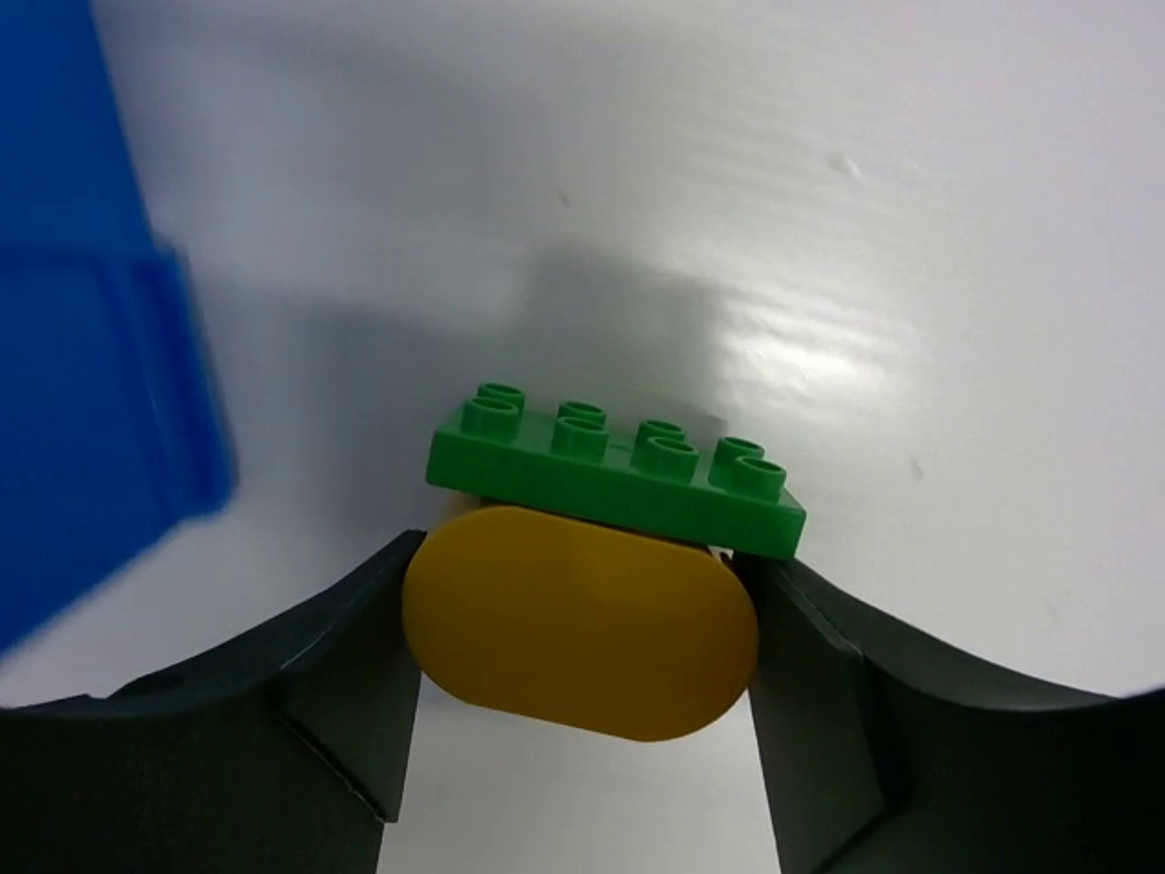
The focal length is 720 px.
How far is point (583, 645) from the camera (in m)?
0.122
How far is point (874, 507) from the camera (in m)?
0.163
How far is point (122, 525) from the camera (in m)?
0.122
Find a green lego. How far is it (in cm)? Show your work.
Location: (641, 481)
Endpoints: (438, 428), (804, 511)
Size in the image = sqrt((804 - 438)^2 + (511 - 428)^2) = 375 px
Actual size ≈ 6.2 cm
Depth = focal length * actual size / size in the image = 720 * 6.2 / 375 = 11.9 cm
